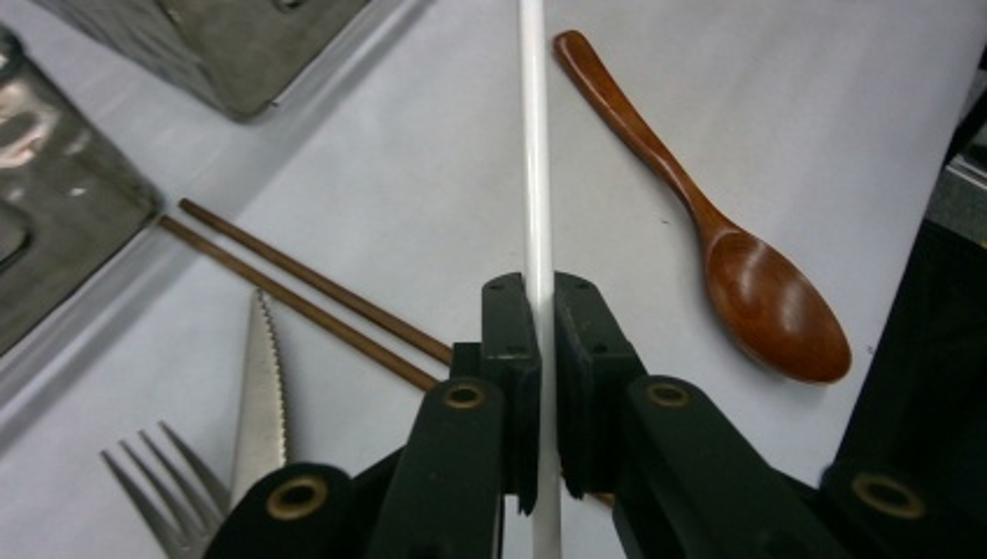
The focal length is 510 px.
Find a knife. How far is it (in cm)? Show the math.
Position in the image: (261, 427)
Edge pixels: (242, 397), (284, 402)
Span in the image = sqrt((284 - 242)**2 + (402 - 397)**2) = 42 px
True span ~ 1.4 cm
Depth = focal length * true span / span in the image = 510 * 1.4 / 42 = 17.0 cm
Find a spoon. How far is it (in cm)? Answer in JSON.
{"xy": [778, 320], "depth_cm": 18.1}
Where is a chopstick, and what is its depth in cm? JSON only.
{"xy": [434, 348], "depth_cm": 18.2}
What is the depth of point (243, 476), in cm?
15.9
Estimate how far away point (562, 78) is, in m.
0.233
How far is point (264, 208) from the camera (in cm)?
19.7
